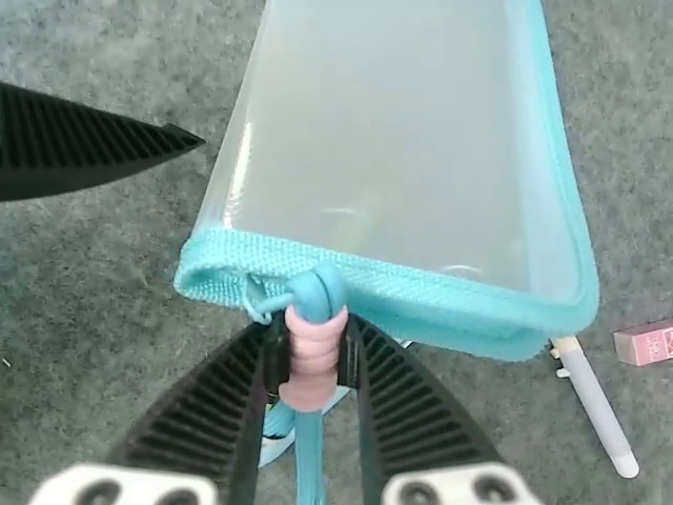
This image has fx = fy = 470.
[request] Let me know whether point 55,32 is farther from the camera than 40 cm. Reply YES or NO.
[reply] NO
[request] Please tell me the depth of the white pen at 594,400 as seen from the camera. Round it. Answer in a sentence.
[reply] The white pen at 594,400 is at a depth of 25 cm.
[request] Now find how far the white pen at 594,400 is from the pink eraser at 644,341. Round it. Answer in a sentence.
[reply] distance from the pink eraser at 644,341 to the white pen at 594,400 is roughly 4 cm
[request] Distance of point 429,422 relative to point 76,421? Round it. Answer in a sentence.
[reply] The actual distance between point 76,421 and point 429,422 is close to 20 cm.
[request] Depth to the pink eraser at 644,341, please. Round it. Answer in a sentence.
[reply] The estimated depth of the pink eraser at 644,341 from the camera is 25 cm.
[request] Quick one: depth of point 429,422? Round it. Answer in a sentence.
[reply] From where the picture was taken, point 429,422 is about 9 cm away.
[request] what is the distance from camera to point 528,308 minus the distance to point 256,257
Round it. Answer in a sentence.
[reply] Depth-wise, point 528,308 exceeds point 256,257 by 3 cm.
[request] Which one is closer to the lens, point 317,347 or point 76,421, in this image? Answer in a sentence.
[reply] In the comparison between point 317,347 and point 76,421, the closer to the camera is point 317,347.
